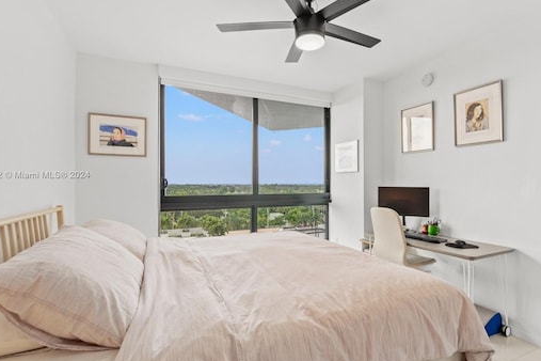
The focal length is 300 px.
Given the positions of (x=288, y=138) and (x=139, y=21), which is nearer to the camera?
(x=139, y=21)

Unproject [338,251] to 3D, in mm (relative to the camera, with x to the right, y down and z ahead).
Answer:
(477, 488, 2038)

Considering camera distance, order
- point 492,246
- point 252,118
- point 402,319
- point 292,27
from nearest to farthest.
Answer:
point 402,319
point 292,27
point 492,246
point 252,118

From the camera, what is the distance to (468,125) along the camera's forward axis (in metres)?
2.68

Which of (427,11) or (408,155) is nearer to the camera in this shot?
(427,11)

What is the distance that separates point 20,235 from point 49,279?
1.03m

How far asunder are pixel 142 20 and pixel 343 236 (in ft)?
10.8

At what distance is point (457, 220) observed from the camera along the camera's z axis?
2.82 meters

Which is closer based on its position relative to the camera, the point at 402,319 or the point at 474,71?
the point at 402,319

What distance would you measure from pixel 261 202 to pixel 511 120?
2.80 meters

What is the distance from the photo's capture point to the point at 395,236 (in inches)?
106

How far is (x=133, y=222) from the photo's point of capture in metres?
3.29

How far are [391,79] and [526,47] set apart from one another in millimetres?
1521

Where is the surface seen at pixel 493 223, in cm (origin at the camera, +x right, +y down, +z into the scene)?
(197, 38, 249)

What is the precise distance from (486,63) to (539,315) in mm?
2135

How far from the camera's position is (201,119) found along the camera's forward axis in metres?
3.79

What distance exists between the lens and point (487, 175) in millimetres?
2540

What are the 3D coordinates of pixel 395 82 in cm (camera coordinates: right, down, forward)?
(156, -122, 358)

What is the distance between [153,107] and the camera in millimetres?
3360

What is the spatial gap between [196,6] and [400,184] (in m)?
2.82

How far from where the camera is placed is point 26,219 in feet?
5.96

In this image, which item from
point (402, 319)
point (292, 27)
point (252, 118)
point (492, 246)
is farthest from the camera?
point (252, 118)

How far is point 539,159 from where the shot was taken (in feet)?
7.08
